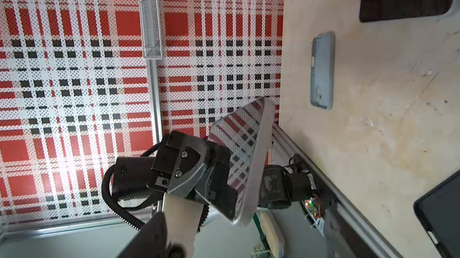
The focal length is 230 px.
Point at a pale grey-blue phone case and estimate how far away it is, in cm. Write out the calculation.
Pixel: (322, 70)
Opposite edges: (320, 108), (323, 33)
Size in pixels = sqrt((323 - 320)^2 + (108 - 33)^2) = 75 px
Real size: about 15.4 cm
Depth = focal length * real size / size in pixels = 230 * 15.4 / 75 = 47.2 cm
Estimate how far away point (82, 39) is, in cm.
67.8
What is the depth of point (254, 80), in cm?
81.3
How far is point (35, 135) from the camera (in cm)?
70.8
